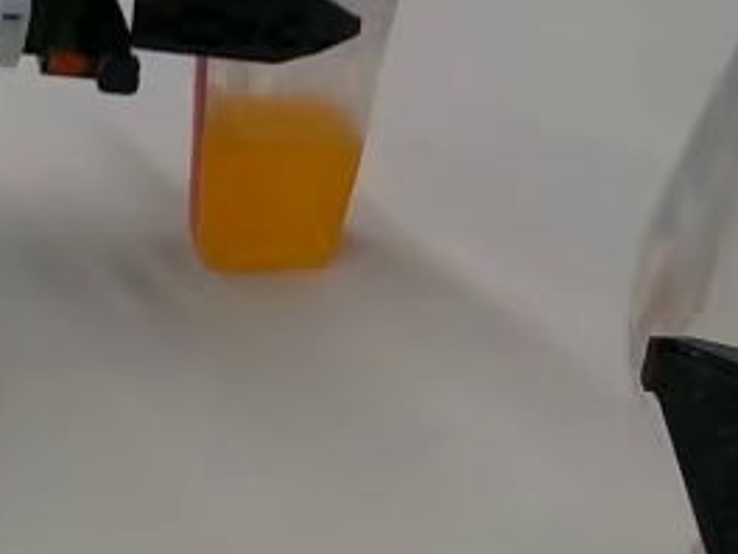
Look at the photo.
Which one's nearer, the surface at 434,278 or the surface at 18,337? That's the surface at 18,337.
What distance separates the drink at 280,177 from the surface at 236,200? Looks like 1.7 cm.
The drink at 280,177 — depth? The camera is 38.8 cm from the drink at 280,177.
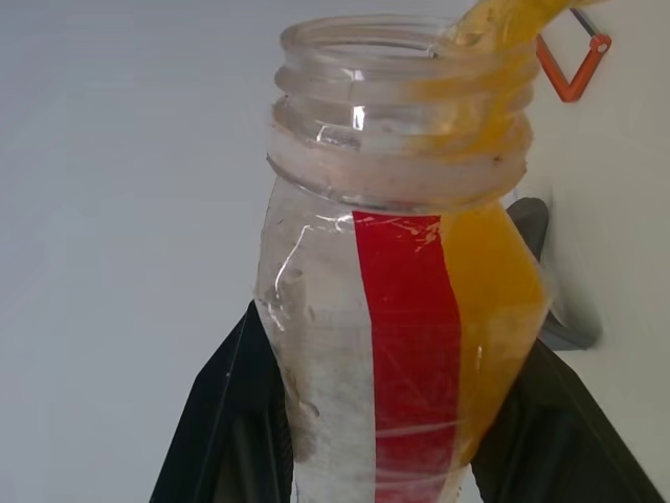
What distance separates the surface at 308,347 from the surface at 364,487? Looks like 2.9 cm.
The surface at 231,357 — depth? The camera is 6.7 cm from the surface at 231,357.
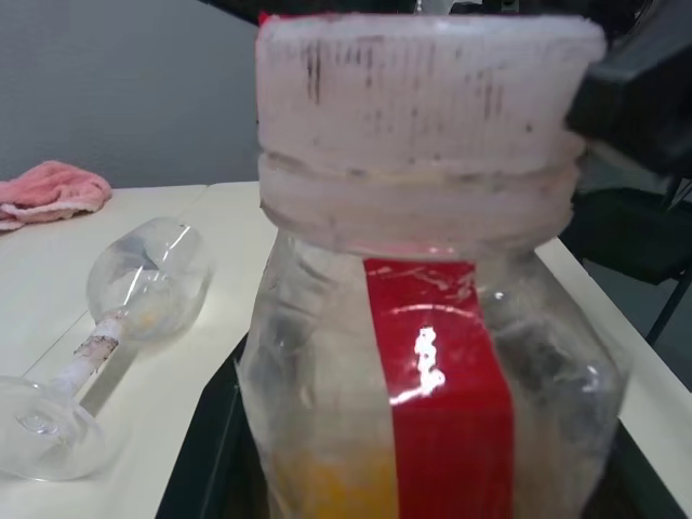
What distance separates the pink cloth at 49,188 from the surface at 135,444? Looks like 46.2 cm.
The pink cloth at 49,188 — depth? The camera is 54.3 cm from the pink cloth at 49,188.
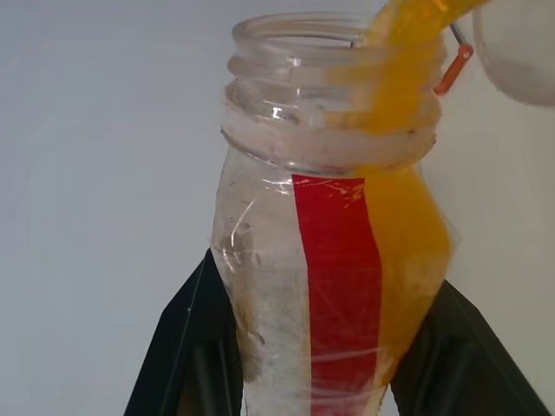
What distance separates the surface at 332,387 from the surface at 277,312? Looks like 2.1 cm.
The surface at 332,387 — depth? The camera is 6.8 cm from the surface at 332,387.
